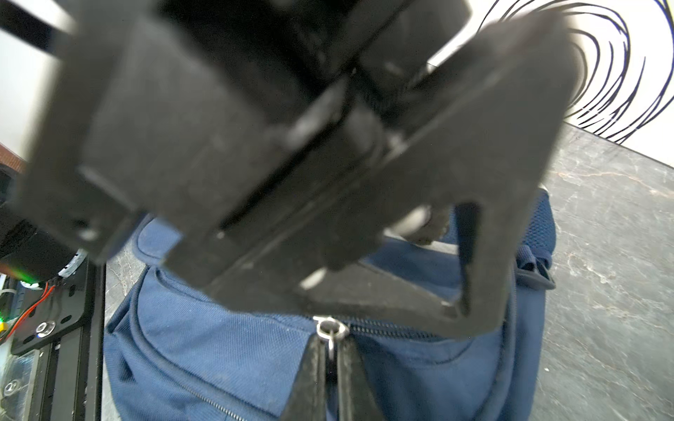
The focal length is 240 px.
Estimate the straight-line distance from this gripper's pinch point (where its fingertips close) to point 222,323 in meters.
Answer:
0.057

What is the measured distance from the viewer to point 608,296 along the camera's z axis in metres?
0.235

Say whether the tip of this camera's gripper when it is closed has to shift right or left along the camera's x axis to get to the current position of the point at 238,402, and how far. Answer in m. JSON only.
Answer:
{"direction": "left", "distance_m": 0.038}

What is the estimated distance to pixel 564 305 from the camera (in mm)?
234

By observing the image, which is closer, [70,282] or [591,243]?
[591,243]

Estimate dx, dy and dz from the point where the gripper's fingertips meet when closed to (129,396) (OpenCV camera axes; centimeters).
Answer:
(-11.5, 5.2, 4.2)

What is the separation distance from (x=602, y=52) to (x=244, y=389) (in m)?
0.614

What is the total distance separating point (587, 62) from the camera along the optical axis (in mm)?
386

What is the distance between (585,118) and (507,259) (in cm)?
56.4

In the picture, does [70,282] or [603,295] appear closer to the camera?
[603,295]

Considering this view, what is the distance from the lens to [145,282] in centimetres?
15.1

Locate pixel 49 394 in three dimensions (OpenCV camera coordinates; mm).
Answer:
(-278, 174, 234)

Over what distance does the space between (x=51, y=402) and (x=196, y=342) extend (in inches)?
10.37

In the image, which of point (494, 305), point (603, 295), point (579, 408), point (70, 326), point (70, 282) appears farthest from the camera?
point (70, 282)

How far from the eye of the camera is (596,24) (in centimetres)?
36.3

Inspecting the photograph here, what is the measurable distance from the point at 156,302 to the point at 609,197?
0.495 meters

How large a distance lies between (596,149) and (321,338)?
504 mm

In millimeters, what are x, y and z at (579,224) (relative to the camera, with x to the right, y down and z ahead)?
(304, 18, 285)

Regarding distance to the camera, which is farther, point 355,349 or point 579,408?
point 579,408

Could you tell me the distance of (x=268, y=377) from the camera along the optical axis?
0.099 metres

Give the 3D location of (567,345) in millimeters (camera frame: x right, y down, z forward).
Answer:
(218, 118, 215)

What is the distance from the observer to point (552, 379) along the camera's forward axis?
202 millimetres

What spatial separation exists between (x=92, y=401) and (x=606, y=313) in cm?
50.4

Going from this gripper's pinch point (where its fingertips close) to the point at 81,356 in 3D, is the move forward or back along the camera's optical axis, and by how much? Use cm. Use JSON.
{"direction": "forward", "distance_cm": 15.7}

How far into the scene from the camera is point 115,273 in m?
0.309

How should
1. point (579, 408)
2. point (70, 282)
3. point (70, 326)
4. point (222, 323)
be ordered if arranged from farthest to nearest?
point (70, 282)
point (70, 326)
point (579, 408)
point (222, 323)

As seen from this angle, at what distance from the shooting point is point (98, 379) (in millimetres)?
238
